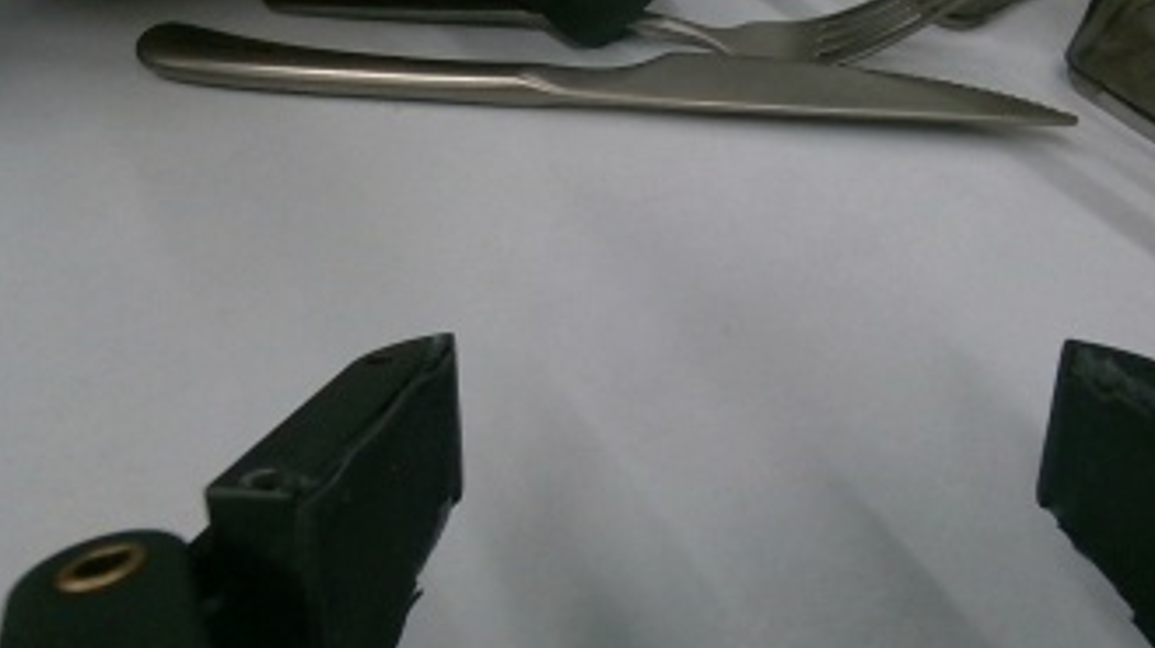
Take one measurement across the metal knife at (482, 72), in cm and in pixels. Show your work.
Real size ≈ 22.3 cm
Opposite edges: (137, 54), (1035, 103)
Apparent size = √((1035 − 137)² + (103 − 54)²) = 899 px
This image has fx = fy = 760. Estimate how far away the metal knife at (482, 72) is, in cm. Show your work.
Depth = focal length × real size / apparent size = 760 × 22.3 / 899 = 18.9 cm
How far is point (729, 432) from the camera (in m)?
0.13
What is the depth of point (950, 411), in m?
0.13
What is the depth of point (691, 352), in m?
0.14
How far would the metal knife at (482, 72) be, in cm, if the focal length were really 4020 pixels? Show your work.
Depth = focal length × real size / apparent size = 4020 × 22.3 / 899 = 99.7 cm
